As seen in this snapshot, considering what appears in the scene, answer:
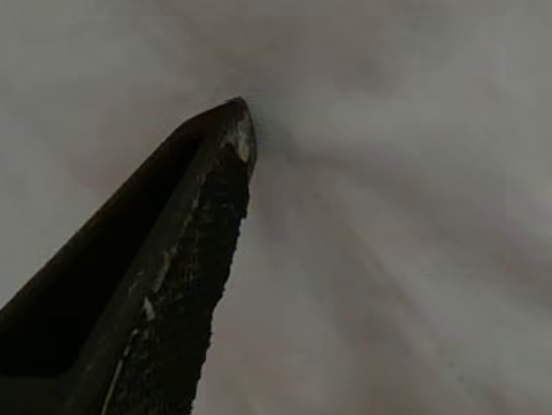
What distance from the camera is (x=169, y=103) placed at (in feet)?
0.482

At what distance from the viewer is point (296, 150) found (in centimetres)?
13.9

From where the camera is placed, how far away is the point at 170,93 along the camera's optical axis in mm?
146

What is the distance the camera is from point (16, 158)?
0.196 m

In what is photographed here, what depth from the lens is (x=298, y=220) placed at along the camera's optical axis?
13.8 cm

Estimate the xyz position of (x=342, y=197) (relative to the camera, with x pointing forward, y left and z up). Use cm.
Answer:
(13.5, -1.0, 0.2)

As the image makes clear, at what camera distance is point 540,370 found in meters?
0.128

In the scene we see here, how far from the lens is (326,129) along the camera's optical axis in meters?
0.134

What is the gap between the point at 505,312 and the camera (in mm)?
128

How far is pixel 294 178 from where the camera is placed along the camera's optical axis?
0.456 feet
